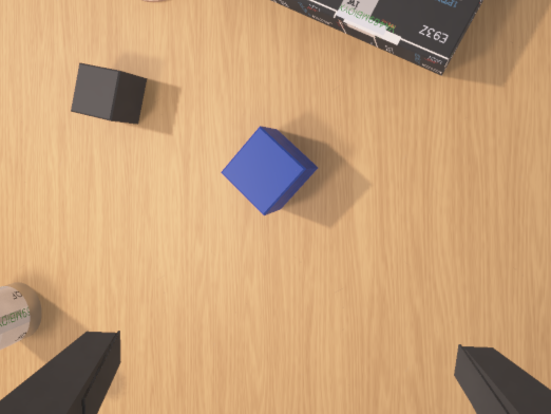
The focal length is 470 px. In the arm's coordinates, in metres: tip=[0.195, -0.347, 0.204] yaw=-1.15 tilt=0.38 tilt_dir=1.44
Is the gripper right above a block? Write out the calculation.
Block: at (268, 170)
Going straight down, the gripper lands at: (374, 221)
Error right in the image ~ -0.071 m
Error up in the image ~ 0.036 m
Image right, in the arm's axes = (cos(yaw), sin(yaw)) = (cos(-1.15), sin(-1.15)) = (0.408, -0.913)
Image up, in the arm's axes = (-sin(yaw), cos(yaw)) = (0.913, 0.408)
Move = error right * image right + error up * image up = -0.071 * (0.408, -0.913) + 0.036 * (0.913, 0.408) = (0.004, 0.080) m
Target = tip + move = (0.195, -0.347) + (0.004, 0.080) = (0.199, -0.267) m
Distance to move = sqrt(0.004**2 + 0.080**2) = 0.080 m
Lined up (within 0.02 m)? 0.080 >= 0.02, so no
